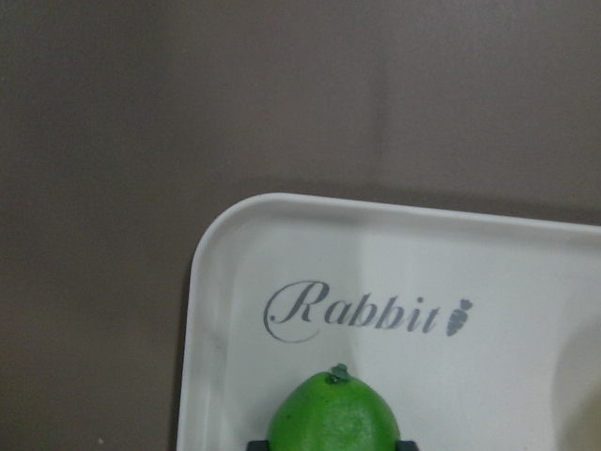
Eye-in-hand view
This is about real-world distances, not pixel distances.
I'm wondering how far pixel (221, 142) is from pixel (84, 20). around 75 millimetres
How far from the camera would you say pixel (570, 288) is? around 190 millimetres
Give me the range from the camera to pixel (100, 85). around 181 millimetres
